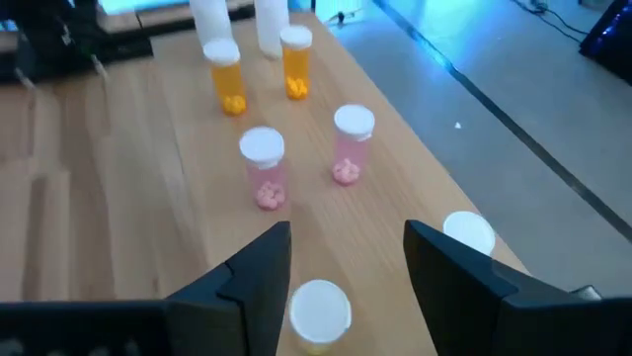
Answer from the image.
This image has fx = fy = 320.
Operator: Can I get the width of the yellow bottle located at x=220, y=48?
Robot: Looks like 2.3 cm.
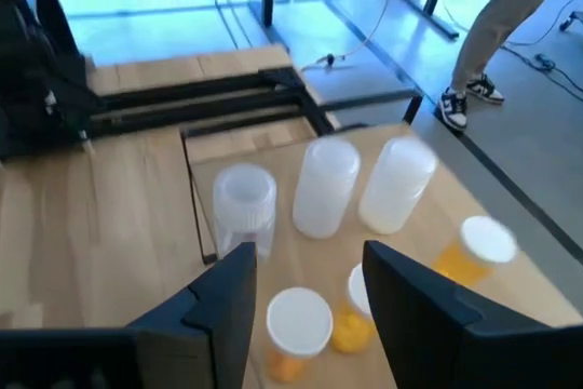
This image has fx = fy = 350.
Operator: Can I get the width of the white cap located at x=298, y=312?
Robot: Looks like 2.5 cm.
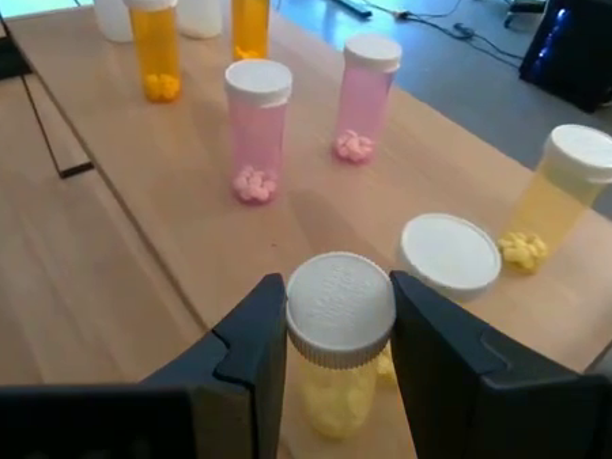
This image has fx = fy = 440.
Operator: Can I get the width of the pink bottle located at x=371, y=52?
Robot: Looks like 2.2 cm.
